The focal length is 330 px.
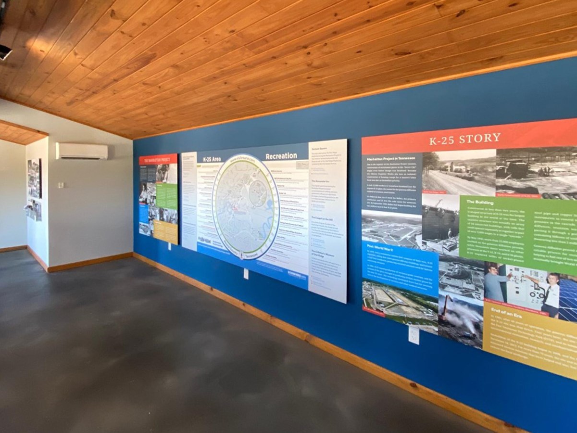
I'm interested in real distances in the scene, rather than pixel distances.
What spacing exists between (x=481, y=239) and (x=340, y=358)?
165 cm

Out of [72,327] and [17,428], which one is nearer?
[17,428]

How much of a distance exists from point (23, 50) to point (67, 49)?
0.55 m

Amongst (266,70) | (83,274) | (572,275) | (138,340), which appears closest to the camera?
(572,275)

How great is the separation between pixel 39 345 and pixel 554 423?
418 cm

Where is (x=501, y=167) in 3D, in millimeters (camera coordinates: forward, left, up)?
(2120, -1323, 308)

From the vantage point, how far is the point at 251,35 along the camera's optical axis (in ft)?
7.01

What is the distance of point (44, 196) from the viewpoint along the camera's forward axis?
5.39 meters

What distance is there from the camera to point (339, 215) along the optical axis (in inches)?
116

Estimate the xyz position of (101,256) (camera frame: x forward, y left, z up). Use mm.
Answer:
(6052, 3622, -774)

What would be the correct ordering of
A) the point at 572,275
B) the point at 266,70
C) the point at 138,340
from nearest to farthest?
the point at 572,275
the point at 266,70
the point at 138,340

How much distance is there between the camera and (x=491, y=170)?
215 cm

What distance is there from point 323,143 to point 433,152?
0.99 meters

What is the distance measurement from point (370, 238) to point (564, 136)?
136cm

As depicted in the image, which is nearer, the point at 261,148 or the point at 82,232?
the point at 261,148

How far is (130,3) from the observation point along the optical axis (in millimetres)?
1950

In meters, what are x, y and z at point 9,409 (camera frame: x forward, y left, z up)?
(2.23, 2.02, -1.39)

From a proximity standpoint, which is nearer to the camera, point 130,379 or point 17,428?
point 17,428

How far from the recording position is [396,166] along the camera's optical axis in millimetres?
2594

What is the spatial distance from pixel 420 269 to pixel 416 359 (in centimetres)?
73

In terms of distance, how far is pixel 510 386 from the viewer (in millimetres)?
2180

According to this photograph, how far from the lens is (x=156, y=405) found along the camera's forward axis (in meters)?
2.36

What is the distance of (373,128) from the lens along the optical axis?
8.99ft
